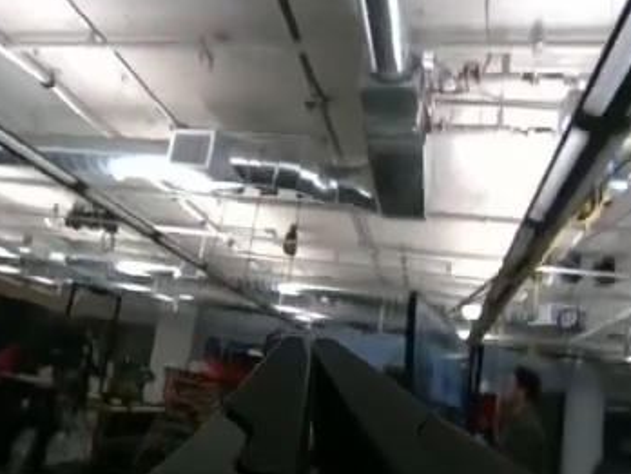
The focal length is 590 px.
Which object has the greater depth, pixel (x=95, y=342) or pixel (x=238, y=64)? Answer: pixel (x=95, y=342)
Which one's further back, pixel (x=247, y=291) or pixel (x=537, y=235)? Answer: pixel (x=247, y=291)
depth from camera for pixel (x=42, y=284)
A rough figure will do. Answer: roughly 4.5 m
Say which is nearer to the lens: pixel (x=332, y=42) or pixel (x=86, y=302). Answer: pixel (x=332, y=42)
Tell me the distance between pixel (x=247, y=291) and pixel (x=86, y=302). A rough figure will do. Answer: roughly 1.3 m
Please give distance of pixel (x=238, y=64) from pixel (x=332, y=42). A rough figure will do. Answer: roughly 0.6 m
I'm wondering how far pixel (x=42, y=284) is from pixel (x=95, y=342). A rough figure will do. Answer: roughly 0.6 m
